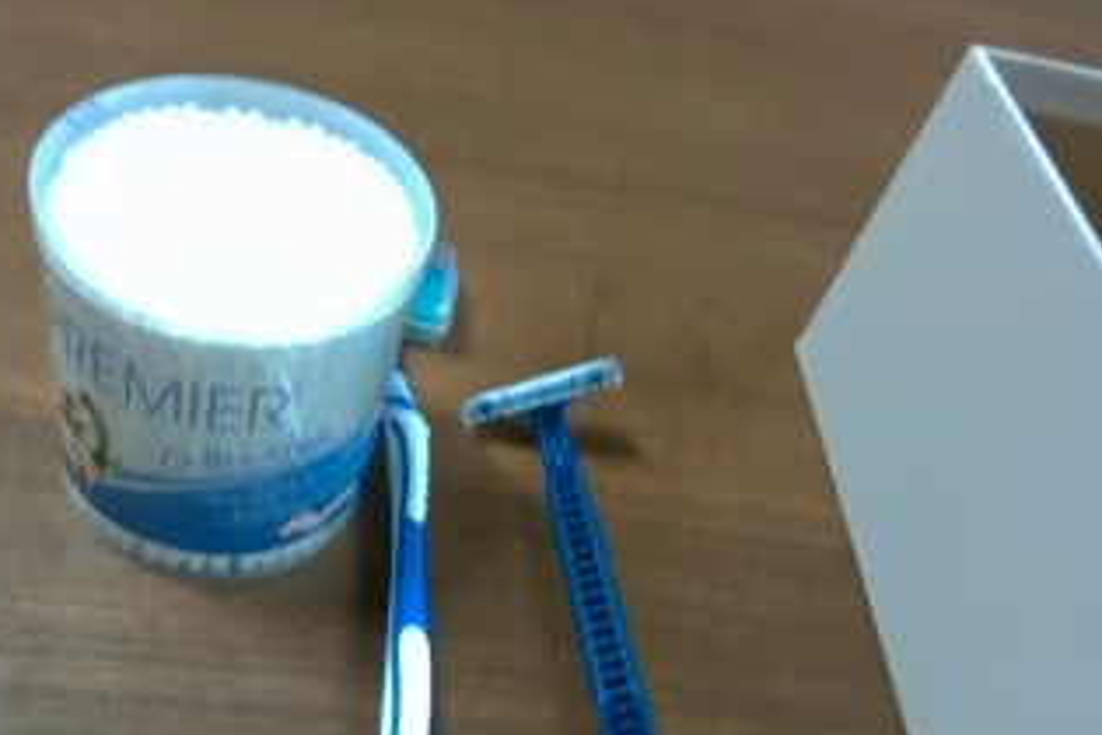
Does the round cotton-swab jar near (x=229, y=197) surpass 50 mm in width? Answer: yes
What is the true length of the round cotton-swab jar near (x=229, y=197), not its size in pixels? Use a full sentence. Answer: In the real world, the longest dimension of the round cotton-swab jar near (x=229, y=197) is about 107 mm.
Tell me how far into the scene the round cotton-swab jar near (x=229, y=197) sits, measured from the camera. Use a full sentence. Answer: The picture puts the round cotton-swab jar near (x=229, y=197) at a depth of 224 mm.
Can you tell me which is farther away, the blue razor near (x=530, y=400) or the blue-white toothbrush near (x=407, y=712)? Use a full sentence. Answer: Of the blue razor near (x=530, y=400) and the blue-white toothbrush near (x=407, y=712), the one sitting further away is the blue razor.
